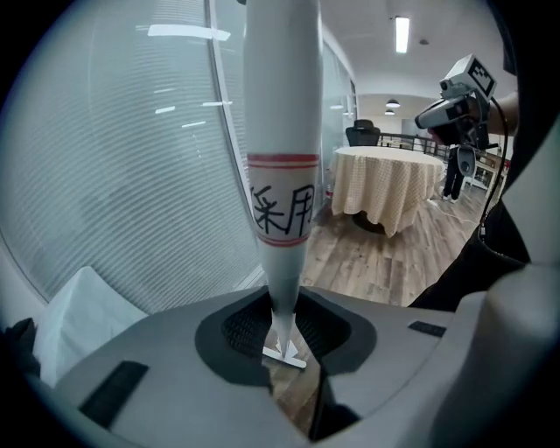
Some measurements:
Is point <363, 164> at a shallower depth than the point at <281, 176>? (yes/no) no
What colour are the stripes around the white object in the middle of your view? Red
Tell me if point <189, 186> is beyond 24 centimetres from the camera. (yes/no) yes
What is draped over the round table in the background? A patterned tablecloth is draped over the table.
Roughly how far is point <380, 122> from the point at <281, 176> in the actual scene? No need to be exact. 594 centimetres
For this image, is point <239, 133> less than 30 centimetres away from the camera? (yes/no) no
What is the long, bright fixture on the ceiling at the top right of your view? A ceiling light
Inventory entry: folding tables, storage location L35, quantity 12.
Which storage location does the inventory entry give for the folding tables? The folding tables are listed at storage location L35.
